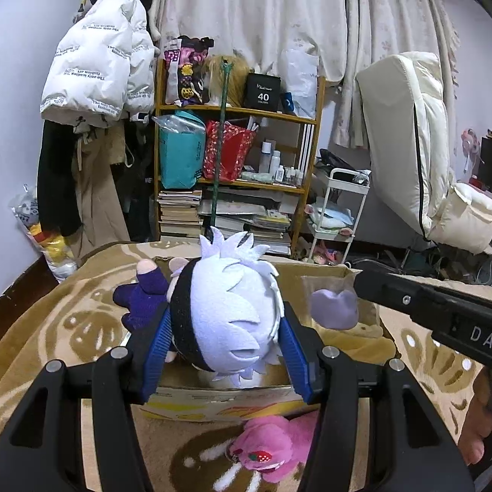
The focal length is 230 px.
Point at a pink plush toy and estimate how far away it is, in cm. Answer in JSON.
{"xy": [273, 444], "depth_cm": 14.7}
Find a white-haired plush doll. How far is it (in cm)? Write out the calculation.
Position in the image: (224, 299)
Edges: (170, 315), (281, 298)
Size in pixels = √((281 - 170)² + (315 - 298)²) = 112 px
True size ≈ 5.4 cm
Depth = focal length × true size / size in pixels = 230 × 5.4 / 112 = 11.1 cm
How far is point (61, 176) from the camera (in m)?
0.707
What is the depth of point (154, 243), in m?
0.533
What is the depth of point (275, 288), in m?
0.105
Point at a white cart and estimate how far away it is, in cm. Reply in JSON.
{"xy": [332, 183], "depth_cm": 82.3}
